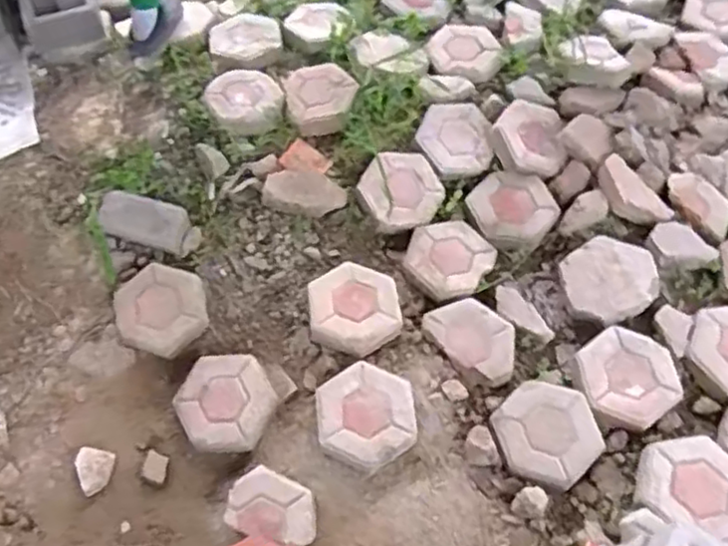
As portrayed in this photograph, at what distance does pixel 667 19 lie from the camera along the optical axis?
2.071 meters

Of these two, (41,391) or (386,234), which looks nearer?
(41,391)

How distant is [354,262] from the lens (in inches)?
64.79

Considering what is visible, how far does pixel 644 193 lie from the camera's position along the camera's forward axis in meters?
1.713

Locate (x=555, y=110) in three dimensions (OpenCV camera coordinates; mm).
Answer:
(505, -432, 1847)

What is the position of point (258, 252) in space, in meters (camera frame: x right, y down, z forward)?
(-0.256, -0.049, 1.638)

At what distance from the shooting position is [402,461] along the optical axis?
1.408 m

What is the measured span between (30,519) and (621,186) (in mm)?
1549

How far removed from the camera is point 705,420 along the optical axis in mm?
1490

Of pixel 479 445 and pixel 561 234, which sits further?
pixel 561 234

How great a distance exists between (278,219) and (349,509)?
69.1 cm

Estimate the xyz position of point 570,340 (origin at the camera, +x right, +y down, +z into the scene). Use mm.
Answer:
(459, 150, 1558)

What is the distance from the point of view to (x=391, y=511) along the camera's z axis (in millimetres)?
1368

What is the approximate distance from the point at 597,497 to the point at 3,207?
4.881ft

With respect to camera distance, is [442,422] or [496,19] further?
[496,19]

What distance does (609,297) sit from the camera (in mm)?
1585

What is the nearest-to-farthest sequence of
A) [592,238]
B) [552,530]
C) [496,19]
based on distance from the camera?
[552,530], [592,238], [496,19]

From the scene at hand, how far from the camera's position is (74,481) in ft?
4.634

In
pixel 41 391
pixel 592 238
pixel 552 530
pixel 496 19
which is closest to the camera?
pixel 552 530

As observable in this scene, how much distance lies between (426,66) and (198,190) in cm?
73.7

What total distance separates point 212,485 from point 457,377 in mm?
567

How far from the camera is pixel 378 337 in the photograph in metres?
1.501

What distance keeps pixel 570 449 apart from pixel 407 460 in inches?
12.63
